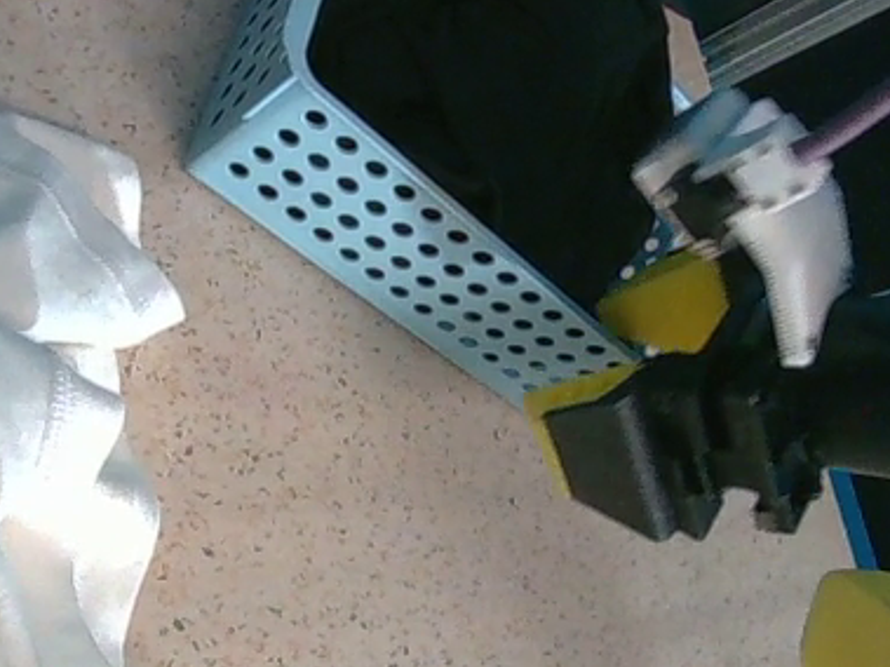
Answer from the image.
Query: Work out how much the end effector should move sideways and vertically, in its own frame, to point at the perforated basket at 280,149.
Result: 0.026 m to the left, 0.037 m down.
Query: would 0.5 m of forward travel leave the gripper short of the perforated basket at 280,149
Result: No.
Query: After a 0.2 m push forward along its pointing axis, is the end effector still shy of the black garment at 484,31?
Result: Yes.
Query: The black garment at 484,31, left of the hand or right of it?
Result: Right.
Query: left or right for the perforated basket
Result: Left.
